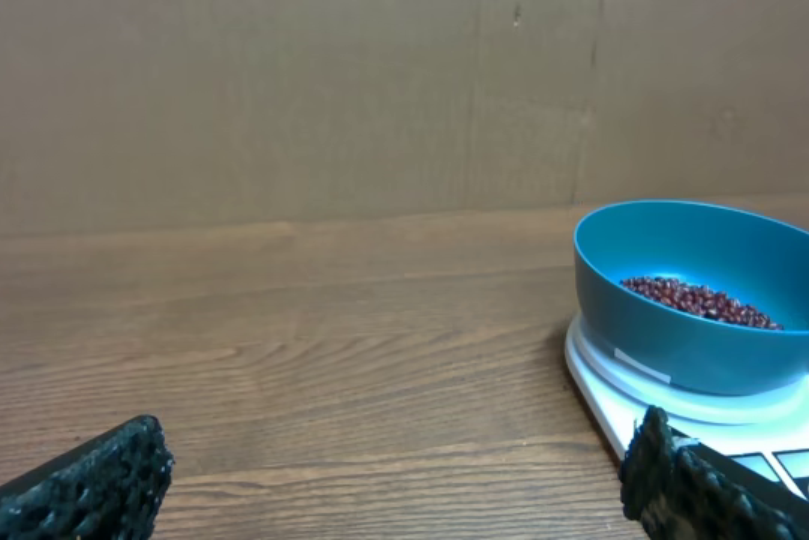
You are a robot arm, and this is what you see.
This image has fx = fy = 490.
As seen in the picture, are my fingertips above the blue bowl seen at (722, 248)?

nope

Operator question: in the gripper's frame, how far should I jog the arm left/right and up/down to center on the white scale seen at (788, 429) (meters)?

right: 0.228 meters / down: 0.138 meters

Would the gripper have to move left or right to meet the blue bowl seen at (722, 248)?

right

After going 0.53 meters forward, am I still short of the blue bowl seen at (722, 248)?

nope

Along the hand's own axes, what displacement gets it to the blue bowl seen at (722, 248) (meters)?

right: 0.242 meters / down: 0.074 meters / forward: 0.269 meters

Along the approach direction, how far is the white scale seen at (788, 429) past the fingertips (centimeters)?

approx. 14.5 centimeters

